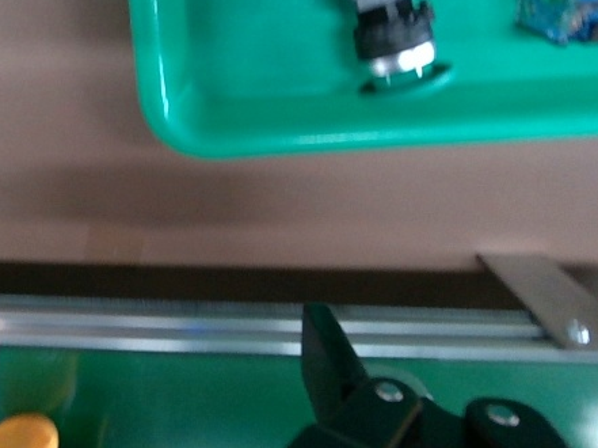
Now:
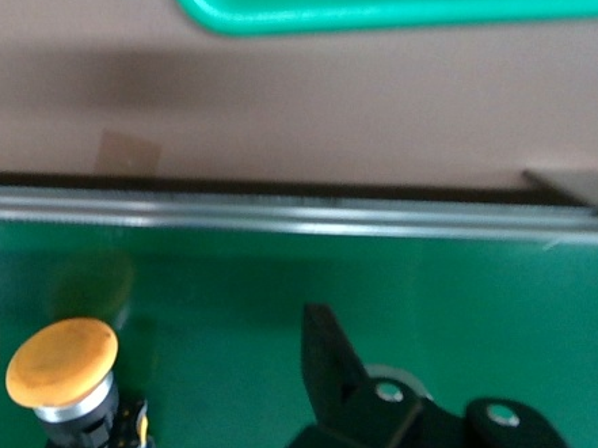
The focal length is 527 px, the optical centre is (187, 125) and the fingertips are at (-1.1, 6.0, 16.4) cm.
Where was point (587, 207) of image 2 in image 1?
[523, 309]
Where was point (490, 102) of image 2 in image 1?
[446, 199]
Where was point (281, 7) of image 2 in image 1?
[251, 134]
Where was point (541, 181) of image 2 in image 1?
[489, 267]
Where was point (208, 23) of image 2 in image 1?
[182, 148]
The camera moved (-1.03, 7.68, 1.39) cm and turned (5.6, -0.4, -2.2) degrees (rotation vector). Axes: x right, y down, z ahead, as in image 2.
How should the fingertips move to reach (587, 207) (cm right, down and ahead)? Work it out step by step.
In image 1: (523, 309)
Lens distortion: small
Without the rotation = (523, 309) rotated by (-5.6, 0.4, 2.2) degrees = (534, 384)
Parallax in y = 384 - 207 = 177 px
Pixels from centre = 384 - 125 = 259 px
Depth = (focal length · move down - pixels from centre · move ahead) / parallax = (527 · 7.68 - 259 · 1.39) / 177 = (4047.36 - 360.01) / 177 = 3687.35 / 177 = 20.8 cm
Right of the camera ≈ 16.0 cm
Down from the camera ≈ 3.3 cm
From the fingertips = (right, down, depth) - fingertips = (16.0, 3.3, 20.8) - (-1.1, 6.0, 16.4) = (17.1, -2.7, 4.4) cm
Between the fingers? no
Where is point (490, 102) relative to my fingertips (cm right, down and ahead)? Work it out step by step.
In image 1: (446, 199)
Lens distortion: small
Without the rotation = (446, 199) rotated by (-5.6, 0.4, 2.2) degrees = (452, 263)
Parallax in y = 263 - 102 = 161 px
Pixels from centre = 263 - 125 = 138 px
Depth = (focal length · move down - pixels from centre · move ahead) / parallax = (527 · 7.68 - 138 · 1.39) / 161 = (4047.36 - 191.82) / 161 = 3855.54 / 161 = 23.9 cm
Right of the camera = (x - centre x) · depth / focal length = (490 - 187) · 23.9 / 527 = 13.7 cm
Down from the camera = (y - centre y) · depth / focal length = (102 - 125) · 23.9 / 527 = -1.0 cm
From the fingertips = (right, down, depth) - fingertips = (13.7, -1.0, 23.9) - (-1.1, 6.0, 16.4) = (14.8, -7.0, 7.5) cm
Between the fingers? no
